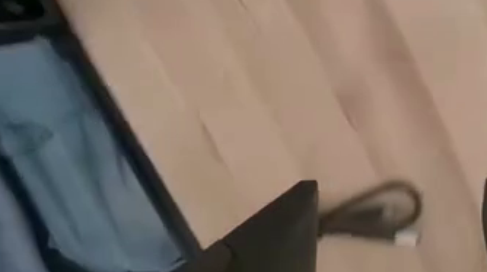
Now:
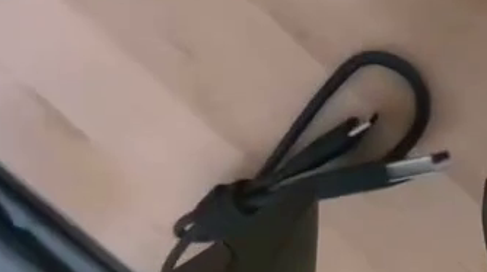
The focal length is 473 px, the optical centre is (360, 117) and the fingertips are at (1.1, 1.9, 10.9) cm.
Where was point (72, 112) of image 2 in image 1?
[225, 149]
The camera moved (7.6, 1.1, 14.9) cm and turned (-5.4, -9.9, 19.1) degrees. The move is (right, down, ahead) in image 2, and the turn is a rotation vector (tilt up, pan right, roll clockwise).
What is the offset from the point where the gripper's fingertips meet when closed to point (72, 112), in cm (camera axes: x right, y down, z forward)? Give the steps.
In image 1: (225, 149)
Lens distortion: small
Corrected for the turn = (225, 149) rotated by (5.4, 9.9, -19.1) degrees = (319, 132)
Parallax in x = 319 - 72 = 247 px
Pixels from centre = 319 - 360 = -41 px
Depth = (focal length × move right - pixels from centre × move ahead) / parallax = (473 × 7.6 - (-41) × 14.9) / 247 = (3594.8 - (-610.9)) / 247 = 4205.7 / 247 = 17.0 cm
Right of the camera = (x - centre x) × depth / focal length = (72 - 360) × 17.0 / 473 = -10.4 cm
Down from the camera = (y - centre y) × depth / focal length = (112 - 117) × 17.0 / 473 = -0.2 cm
Offset = (right, down, depth) - fingertips = (-10.4, -0.2, 17.0) - (1.1, 1.9, 10.9) = (-11.5, -2.1, 6.1) cm
Between the fingers? no
